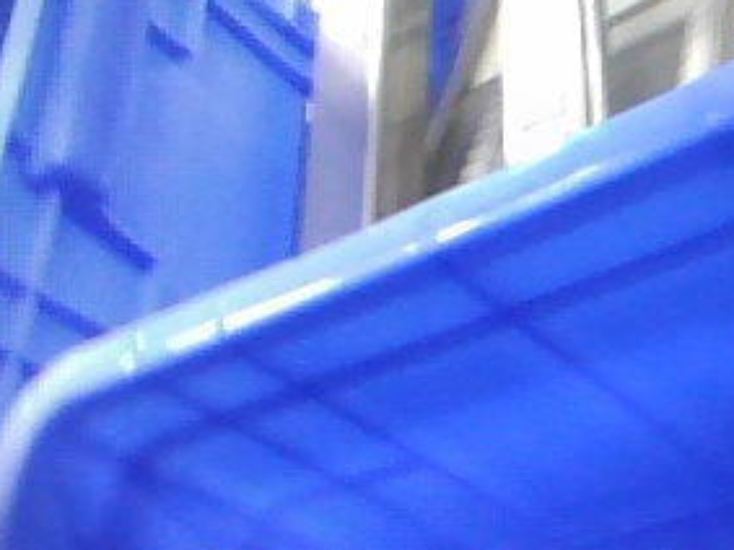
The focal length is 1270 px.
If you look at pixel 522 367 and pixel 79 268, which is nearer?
pixel 522 367

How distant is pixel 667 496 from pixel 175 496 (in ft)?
0.47

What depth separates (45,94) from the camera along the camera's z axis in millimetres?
478

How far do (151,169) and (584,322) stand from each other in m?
0.26

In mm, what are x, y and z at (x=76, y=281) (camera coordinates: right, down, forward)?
(-101, 2, 463)

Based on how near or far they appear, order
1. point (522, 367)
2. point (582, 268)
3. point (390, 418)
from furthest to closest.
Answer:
point (390, 418)
point (522, 367)
point (582, 268)

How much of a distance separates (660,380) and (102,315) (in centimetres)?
22.5

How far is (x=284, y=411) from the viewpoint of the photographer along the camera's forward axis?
342 mm

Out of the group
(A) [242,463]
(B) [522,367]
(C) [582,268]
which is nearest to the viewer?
(C) [582,268]

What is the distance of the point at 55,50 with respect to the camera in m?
0.49

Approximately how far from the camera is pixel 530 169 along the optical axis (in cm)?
26.9

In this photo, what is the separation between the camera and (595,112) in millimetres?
513

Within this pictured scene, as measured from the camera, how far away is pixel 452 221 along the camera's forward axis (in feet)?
0.91

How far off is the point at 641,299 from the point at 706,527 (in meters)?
0.12

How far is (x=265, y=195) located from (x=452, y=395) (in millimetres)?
259

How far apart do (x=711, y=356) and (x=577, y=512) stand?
9.6 centimetres

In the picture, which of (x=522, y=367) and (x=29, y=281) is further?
(x=29, y=281)

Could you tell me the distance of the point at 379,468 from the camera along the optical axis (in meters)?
0.37

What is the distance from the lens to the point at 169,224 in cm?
51.3

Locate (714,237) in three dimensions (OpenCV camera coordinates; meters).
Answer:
(0.075, -0.008, 0.269)

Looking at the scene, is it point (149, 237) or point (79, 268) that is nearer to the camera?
point (79, 268)

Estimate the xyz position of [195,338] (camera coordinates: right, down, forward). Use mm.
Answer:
(-41, 16, 319)

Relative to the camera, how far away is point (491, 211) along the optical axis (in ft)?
0.89
